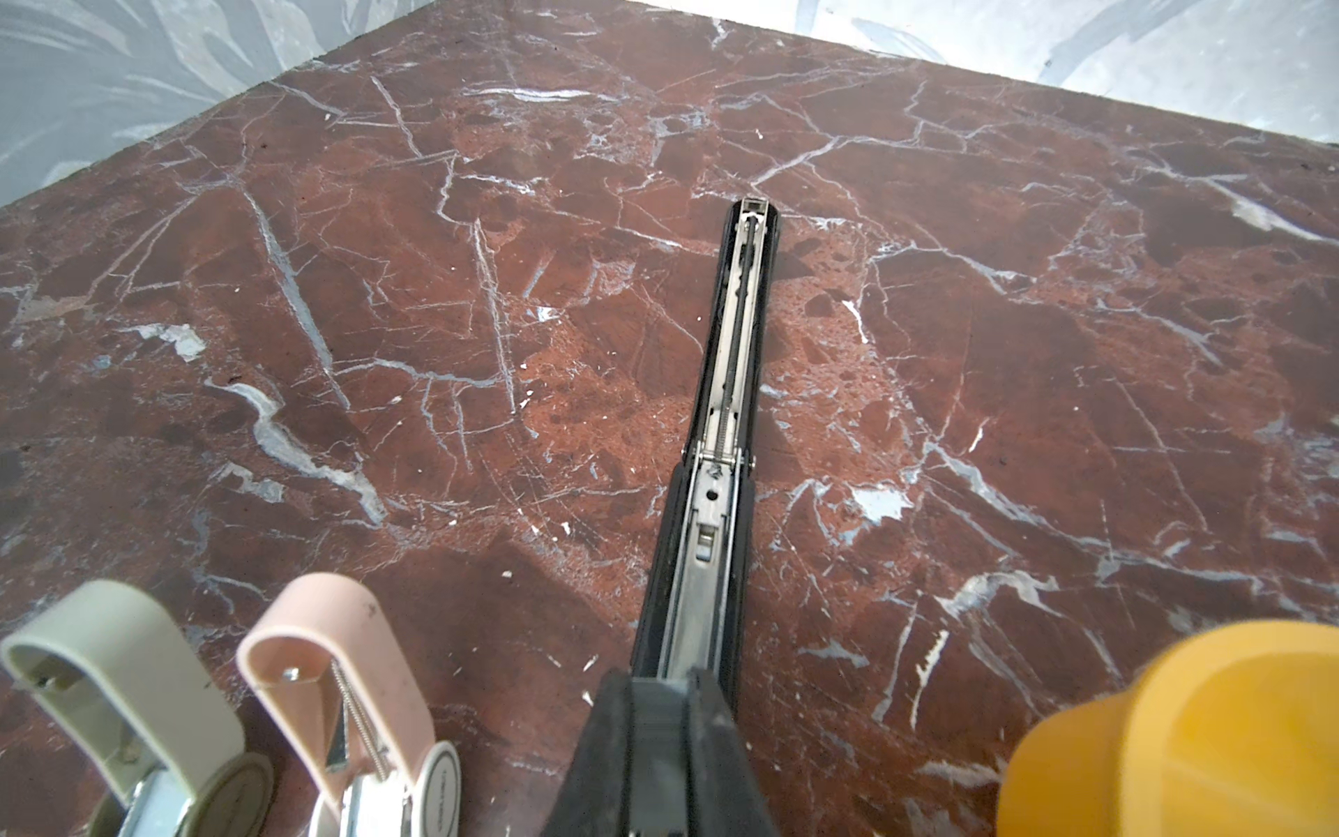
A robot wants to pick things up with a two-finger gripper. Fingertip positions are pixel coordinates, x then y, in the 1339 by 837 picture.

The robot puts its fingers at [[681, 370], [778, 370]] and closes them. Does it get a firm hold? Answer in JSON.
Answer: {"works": true}

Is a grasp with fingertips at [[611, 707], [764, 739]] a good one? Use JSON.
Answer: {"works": false, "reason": "slips"}

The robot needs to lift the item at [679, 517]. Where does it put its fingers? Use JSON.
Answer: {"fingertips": [[672, 394], [780, 409]]}

